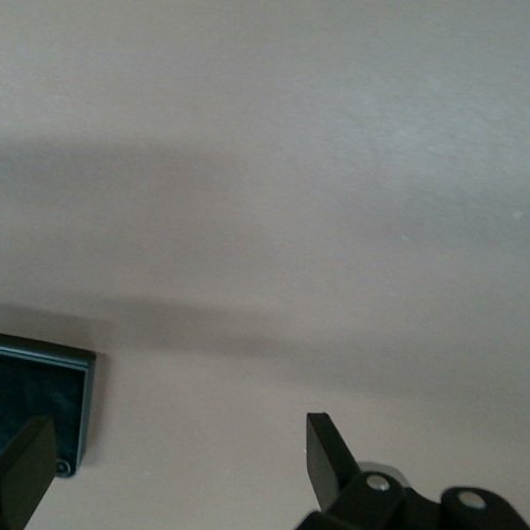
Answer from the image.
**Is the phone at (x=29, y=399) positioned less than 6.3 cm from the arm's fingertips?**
no

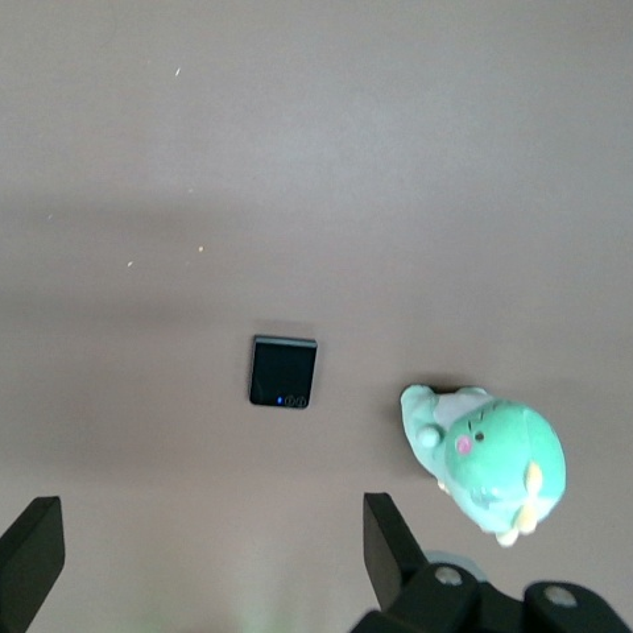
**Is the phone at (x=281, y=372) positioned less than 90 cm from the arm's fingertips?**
yes

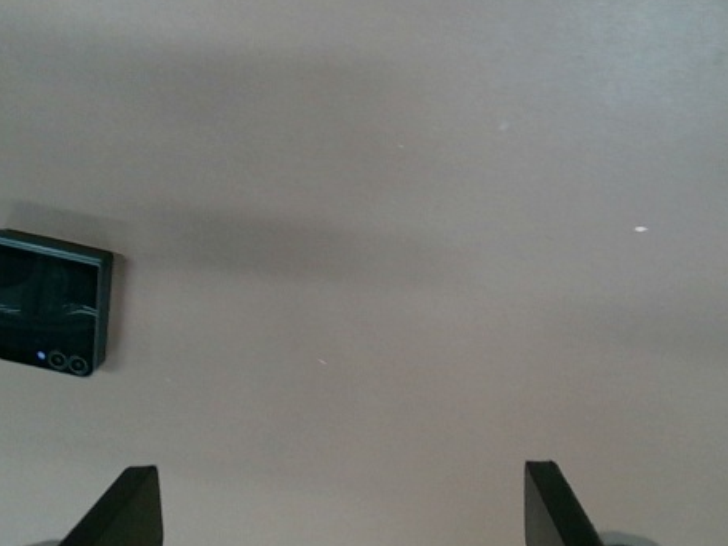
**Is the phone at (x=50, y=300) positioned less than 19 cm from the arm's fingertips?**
no

